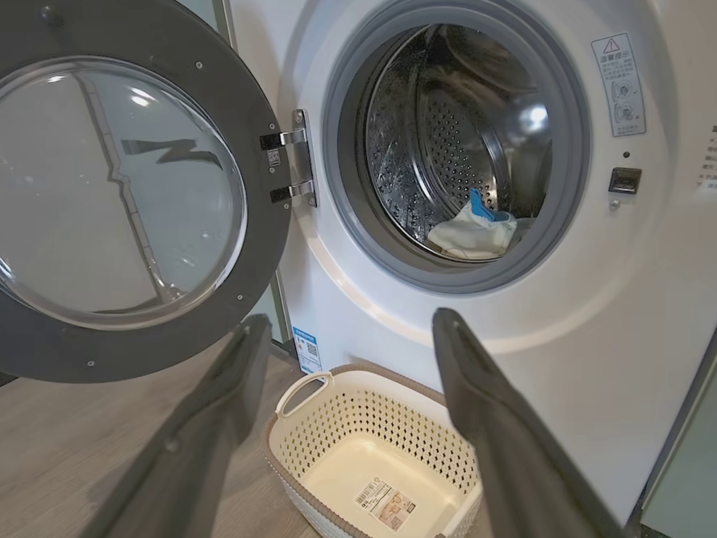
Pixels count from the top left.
I'm checking: the clothes at pixel (x=476, y=229) further than 40 centimeters from the camera? Return JSON.
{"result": true}
Say how much deeper the basket at pixel (x=363, y=419) sits than the surface at (x=38, y=357). [cm] Return JSON.
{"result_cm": 25.9}
Could you check which is nearer to the camera, the surface at (x=626, y=84) or the surface at (x=19, y=316)? Return JSON.
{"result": "surface at (x=626, y=84)"}
At what distance from the camera does the surface at (x=671, y=398) appear? [cm] Return JSON.
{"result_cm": 37.4}
Which of these two is further from the camera: the surface at (x=685, y=299), the surface at (x=463, y=89)? Return JSON.
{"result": "surface at (x=463, y=89)"}
Depth estimate for the surface at (x=96, y=231), please. [cm] Return JSON.
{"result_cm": 43.4}
